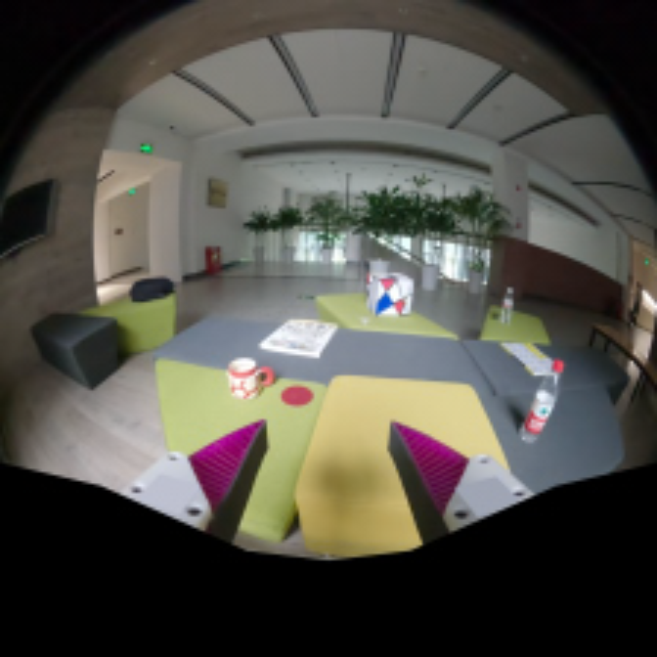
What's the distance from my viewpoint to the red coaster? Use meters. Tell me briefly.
The distance from the camera to the red coaster is 0.72 meters.
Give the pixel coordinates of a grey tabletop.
(441,368)
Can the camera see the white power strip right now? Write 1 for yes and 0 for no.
0
